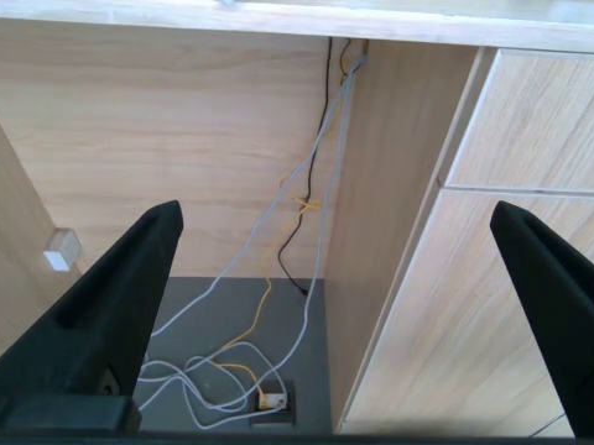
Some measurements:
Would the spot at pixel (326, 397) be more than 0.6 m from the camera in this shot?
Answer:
yes
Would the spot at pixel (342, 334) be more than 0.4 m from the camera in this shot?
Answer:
yes
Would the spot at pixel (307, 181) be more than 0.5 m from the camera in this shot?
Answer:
yes
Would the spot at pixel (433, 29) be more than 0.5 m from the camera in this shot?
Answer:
no
